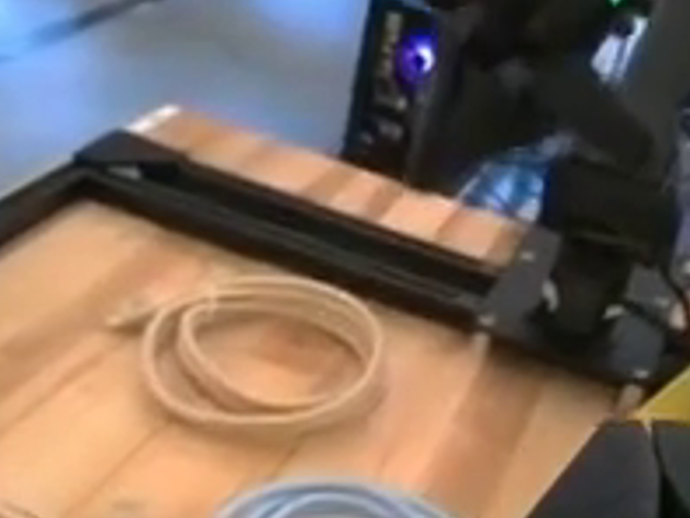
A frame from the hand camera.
(1) Give the 3D distance separating the point at (411, 225) and the point at (43, 372). [centimeters]
Solution: 32.7 cm
(2) Between the point at (106, 208) and the point at (43, 372), which is further from where the shot was taken?
Solution: The point at (106, 208)
(3) The point at (299, 57) is less than 200 cm from camera, true? Answer yes or no.
Solution: No
(4) For this image, is the point at (411, 225) less than 40 cm away from the camera? Answer yes or no.
Solution: No
(5) Report the depth difference of the point at (5, 141) with respect to the point at (551, 264). [centimeters]
Solution: 215.1 cm
(6) How far does the camera sit from the point at (19, 250) in centimeters?
Solution: 80.6 cm
